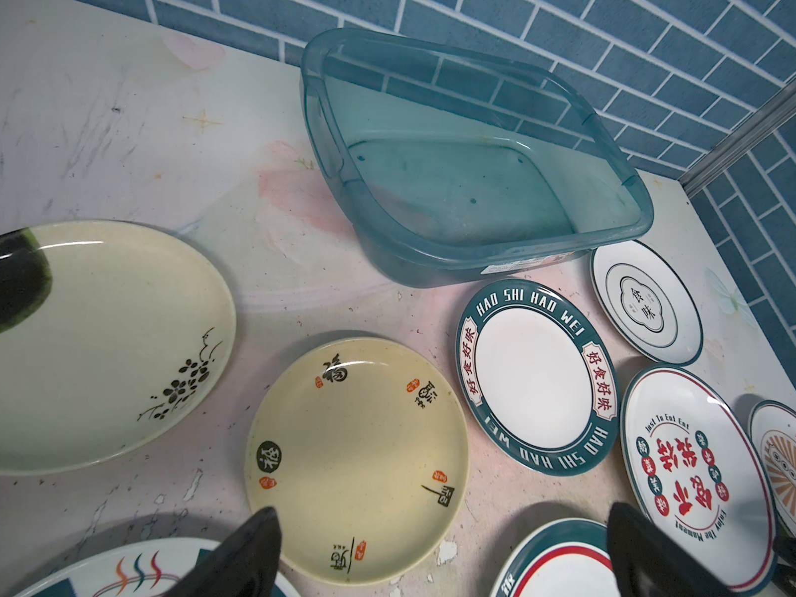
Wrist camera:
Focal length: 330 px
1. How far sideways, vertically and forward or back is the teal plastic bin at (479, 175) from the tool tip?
Right 4.5 centimeters; up 5.0 centimeters; forward 39.6 centimeters
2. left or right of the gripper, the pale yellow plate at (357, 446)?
Left
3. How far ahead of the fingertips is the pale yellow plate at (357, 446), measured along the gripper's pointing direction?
About 11.5 centimeters
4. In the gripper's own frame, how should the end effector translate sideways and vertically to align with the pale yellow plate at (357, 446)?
Left 6.3 centimeters; down 9.7 centimeters
